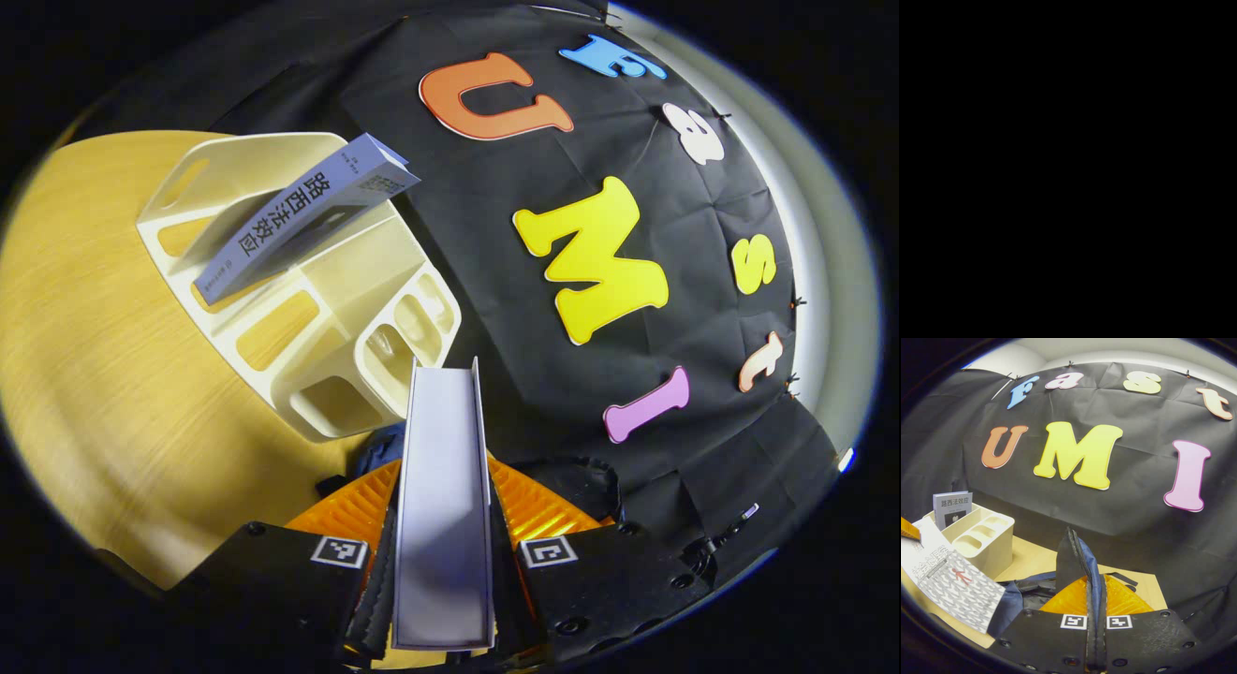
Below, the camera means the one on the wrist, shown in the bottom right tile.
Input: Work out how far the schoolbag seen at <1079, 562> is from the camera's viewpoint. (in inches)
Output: 6 inches
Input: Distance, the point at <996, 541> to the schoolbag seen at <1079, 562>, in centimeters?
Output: 35 centimeters
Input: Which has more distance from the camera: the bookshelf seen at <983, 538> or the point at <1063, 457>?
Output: The point at <1063, 457>
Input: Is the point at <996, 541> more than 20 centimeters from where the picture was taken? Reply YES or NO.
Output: YES
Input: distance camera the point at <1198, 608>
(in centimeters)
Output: 38 centimeters
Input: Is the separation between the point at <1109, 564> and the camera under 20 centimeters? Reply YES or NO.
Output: NO
